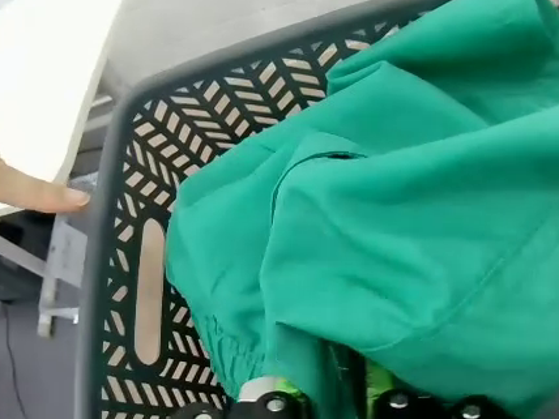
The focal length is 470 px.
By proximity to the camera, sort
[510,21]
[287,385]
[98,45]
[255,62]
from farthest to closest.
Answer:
[98,45]
[255,62]
[510,21]
[287,385]

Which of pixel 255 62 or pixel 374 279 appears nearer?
pixel 374 279

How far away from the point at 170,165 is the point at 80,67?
1.256 feet

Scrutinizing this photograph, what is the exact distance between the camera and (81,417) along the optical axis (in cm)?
19.2

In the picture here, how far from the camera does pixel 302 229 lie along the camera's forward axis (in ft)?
0.416

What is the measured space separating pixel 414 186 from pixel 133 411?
18.4 cm

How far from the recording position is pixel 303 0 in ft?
4.814

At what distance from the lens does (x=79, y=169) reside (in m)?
1.969

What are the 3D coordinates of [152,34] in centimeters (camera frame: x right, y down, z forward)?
(-47.3, -63.2, 161.1)

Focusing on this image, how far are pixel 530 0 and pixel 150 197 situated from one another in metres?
0.227

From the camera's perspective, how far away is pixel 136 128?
271mm

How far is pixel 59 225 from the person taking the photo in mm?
1702

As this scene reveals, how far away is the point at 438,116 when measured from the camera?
0.184m

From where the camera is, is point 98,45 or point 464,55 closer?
point 464,55

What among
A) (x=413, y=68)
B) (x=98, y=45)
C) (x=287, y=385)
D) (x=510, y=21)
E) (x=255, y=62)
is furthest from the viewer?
(x=98, y=45)

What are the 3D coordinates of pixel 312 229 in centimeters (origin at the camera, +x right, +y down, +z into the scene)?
(0.9, 0.5, 12.6)

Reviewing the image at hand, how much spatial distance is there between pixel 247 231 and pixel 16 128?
549 millimetres

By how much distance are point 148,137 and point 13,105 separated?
487mm

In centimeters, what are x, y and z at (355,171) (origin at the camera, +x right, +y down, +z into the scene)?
(2.0, -1.0, 12.2)

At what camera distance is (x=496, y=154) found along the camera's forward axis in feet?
0.356

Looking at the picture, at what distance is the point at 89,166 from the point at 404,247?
2026mm

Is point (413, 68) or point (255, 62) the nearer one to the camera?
point (413, 68)

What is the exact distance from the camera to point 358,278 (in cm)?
12.2
